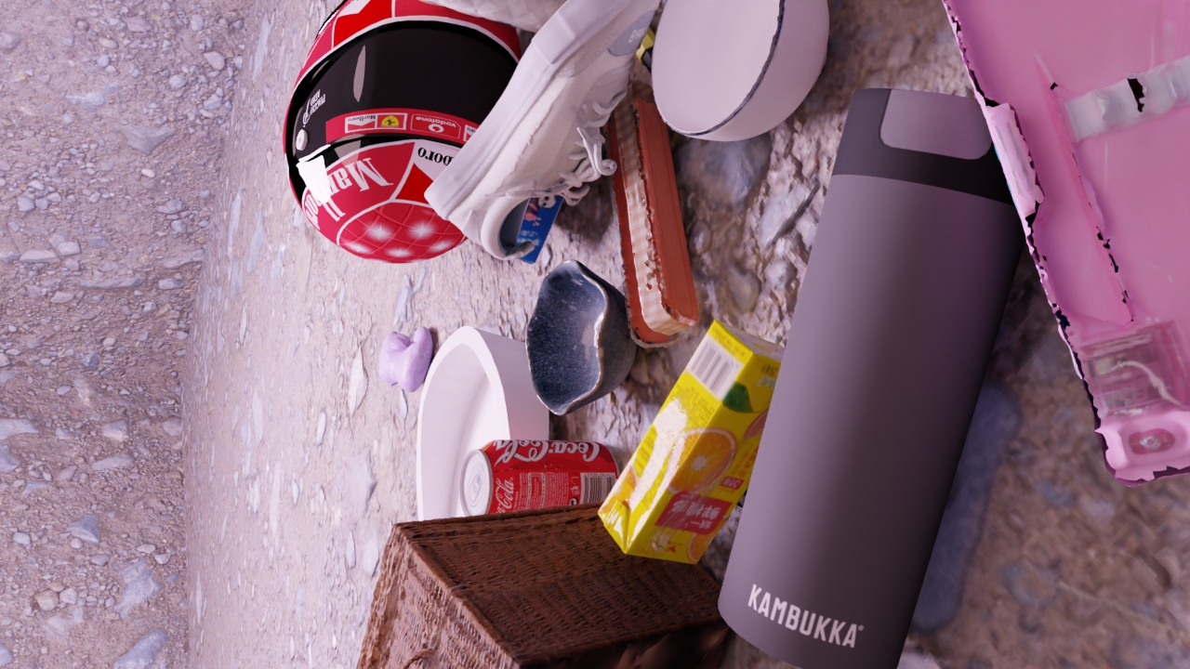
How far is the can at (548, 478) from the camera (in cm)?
61.0
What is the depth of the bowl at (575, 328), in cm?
61.6
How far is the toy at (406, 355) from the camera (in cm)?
98.1
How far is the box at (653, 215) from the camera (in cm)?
58.3
